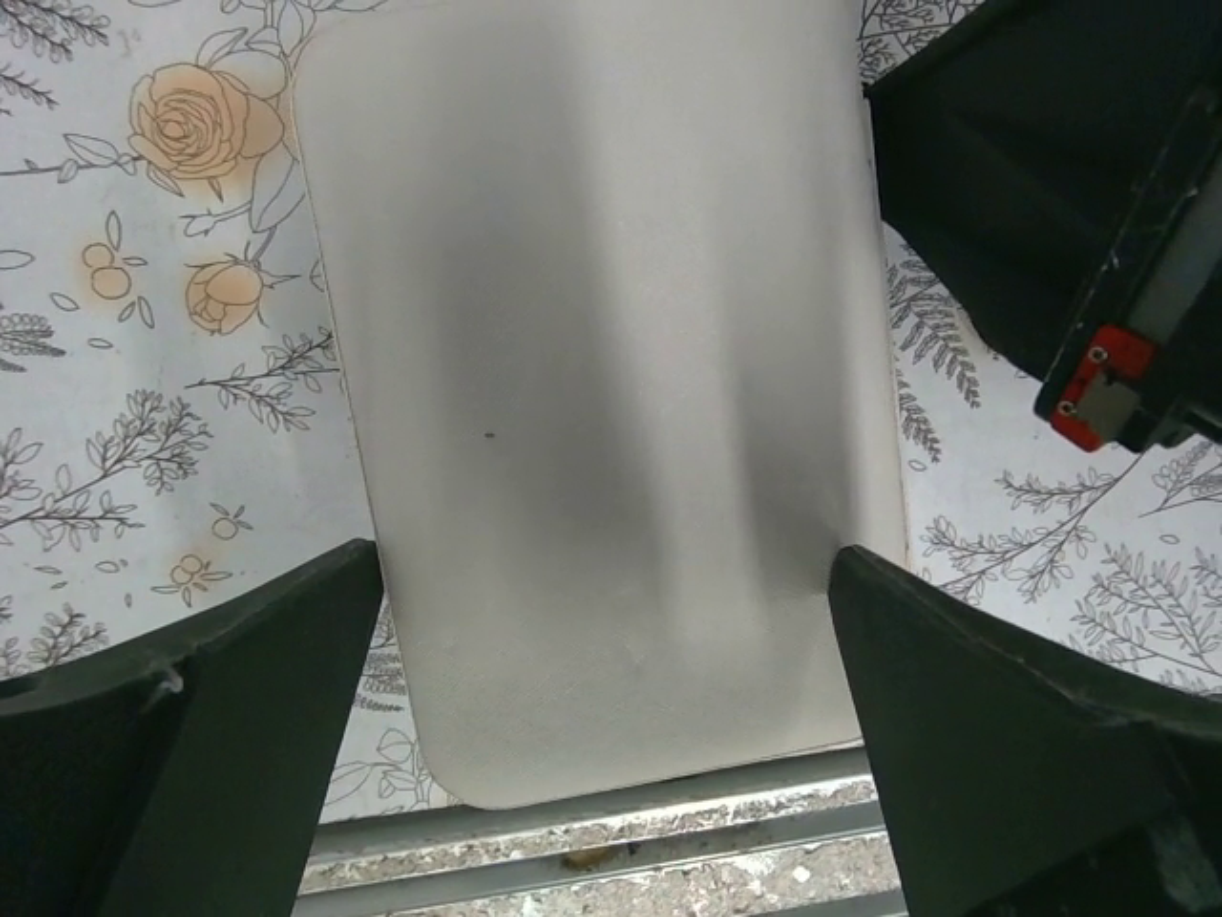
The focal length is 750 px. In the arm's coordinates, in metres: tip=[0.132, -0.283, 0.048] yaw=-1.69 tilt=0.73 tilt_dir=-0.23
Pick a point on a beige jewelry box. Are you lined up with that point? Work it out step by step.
Beige jewelry box: at (590, 383)
Going straight down, the gripper lands at: (596, 561)
Offset right in the picture ~ -0.001 m
Offset up in the picture ~ 0.036 m
Picture right, in the arm's axes = (cos(yaw), sin(yaw)) = (cos(-1.69), sin(-1.69)) = (-0.119, -0.993)
Picture up, in the arm's axes = (-sin(yaw), cos(yaw)) = (0.993, -0.119)
Move = offset right * picture right + offset up * picture up = -0.001 * (-0.119, -0.993) + 0.036 * (0.993, -0.119) = (0.036, -0.003) m
Goal = tip + move = (0.132, -0.283) + (0.036, -0.003) = (0.168, -0.286) m
Length of the move = sqrt(0.036**2 + (-0.003)**2) = 0.036 m
Lined up (within 0.02 m)? 0.036 >= 0.02, so no
